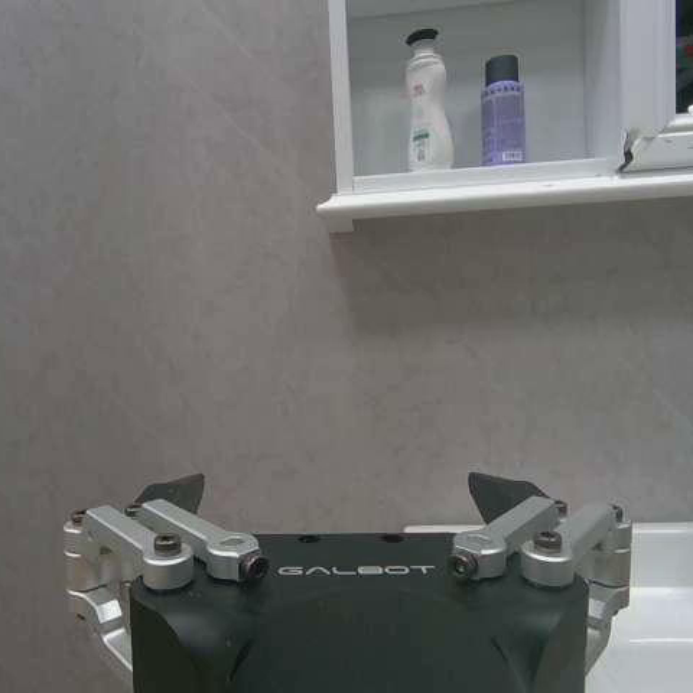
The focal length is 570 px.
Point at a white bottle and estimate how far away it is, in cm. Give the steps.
Location: (426, 72)
Edges: (426, 29), (431, 169)
Apparent size = sqrt((431 - 426)**2 + (169 - 29)**2) = 140 px
Real size ~ 14.3 cm
Depth = focal length * real size / apparent size = 570 * 14.3 / 140 = 58.2 cm
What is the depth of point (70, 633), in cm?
77.7
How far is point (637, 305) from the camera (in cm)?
64.7
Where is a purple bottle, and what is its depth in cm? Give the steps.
Location: (503, 94)
Edges: (482, 110), (523, 110)
Apparent size = 523 - 482 = 41 px
Real size ~ 4.1 cm
Depth = focal length * real size / apparent size = 570 * 4.1 / 41 = 57.0 cm
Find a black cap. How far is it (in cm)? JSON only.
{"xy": [503, 65], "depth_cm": 58.9}
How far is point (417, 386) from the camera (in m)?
0.687
